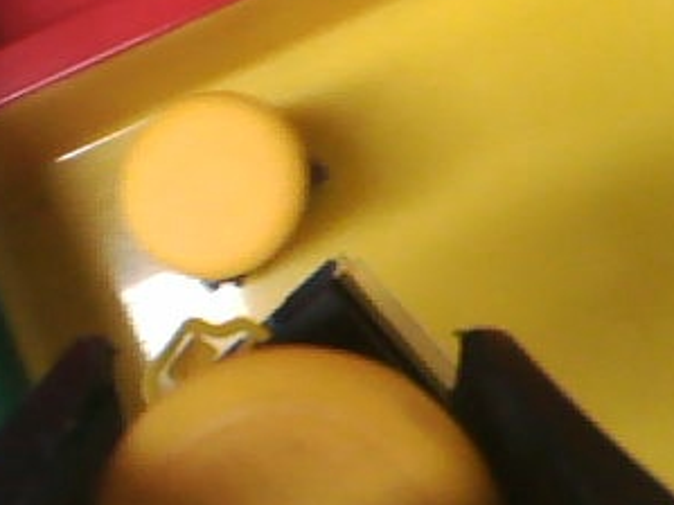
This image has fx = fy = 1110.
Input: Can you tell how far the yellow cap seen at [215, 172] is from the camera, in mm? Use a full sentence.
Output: Relative to the camera, the yellow cap seen at [215, 172] sits at a depth of 227 millimetres.
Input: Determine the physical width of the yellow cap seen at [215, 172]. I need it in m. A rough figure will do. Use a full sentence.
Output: The estimated width of the yellow cap seen at [215, 172] is 0.04 metres.
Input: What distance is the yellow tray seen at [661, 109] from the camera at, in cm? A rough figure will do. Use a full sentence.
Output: The yellow tray seen at [661, 109] is at a depth of 30 centimetres.
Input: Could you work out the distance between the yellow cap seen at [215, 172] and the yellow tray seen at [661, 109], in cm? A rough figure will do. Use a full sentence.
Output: The direct distance between the yellow cap seen at [215, 172] and the yellow tray seen at [661, 109] works out to 14 centimetres.
